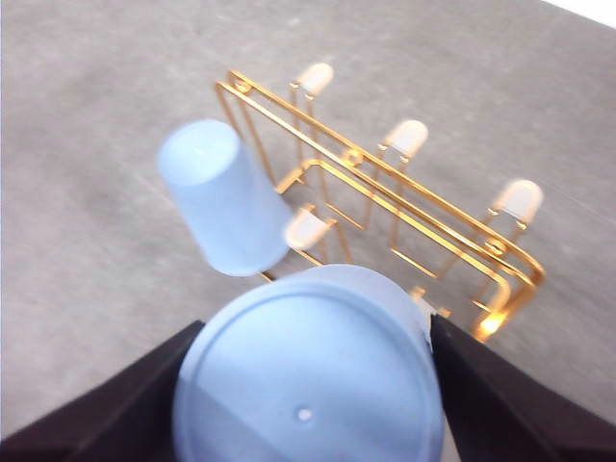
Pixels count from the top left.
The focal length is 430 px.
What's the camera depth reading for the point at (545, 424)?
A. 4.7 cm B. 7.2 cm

B.

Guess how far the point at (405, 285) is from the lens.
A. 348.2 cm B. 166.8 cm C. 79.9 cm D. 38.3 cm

D.

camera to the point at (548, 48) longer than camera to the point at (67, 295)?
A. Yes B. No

A.

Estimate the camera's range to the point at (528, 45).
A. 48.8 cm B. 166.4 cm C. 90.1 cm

A.

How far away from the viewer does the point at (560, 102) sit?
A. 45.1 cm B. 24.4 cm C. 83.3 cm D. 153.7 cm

A.

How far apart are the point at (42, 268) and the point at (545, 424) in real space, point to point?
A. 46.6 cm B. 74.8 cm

A.

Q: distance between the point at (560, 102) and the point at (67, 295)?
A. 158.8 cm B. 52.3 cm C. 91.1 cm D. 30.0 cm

B.

